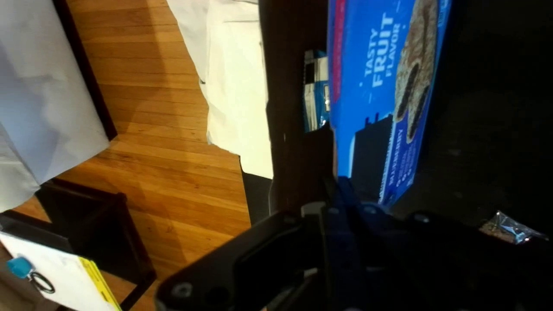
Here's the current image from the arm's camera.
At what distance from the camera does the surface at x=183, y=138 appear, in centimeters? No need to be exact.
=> It's 161 cm away.
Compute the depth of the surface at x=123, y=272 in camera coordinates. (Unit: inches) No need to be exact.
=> Estimated at 84 in.
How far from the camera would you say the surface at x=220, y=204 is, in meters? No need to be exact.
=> 1.75 m, roughly.
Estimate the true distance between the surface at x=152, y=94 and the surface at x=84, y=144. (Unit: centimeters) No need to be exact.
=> Roughly 44 cm.
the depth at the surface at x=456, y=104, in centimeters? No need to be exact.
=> Looks like 29 cm.
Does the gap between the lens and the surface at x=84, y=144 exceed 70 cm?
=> yes
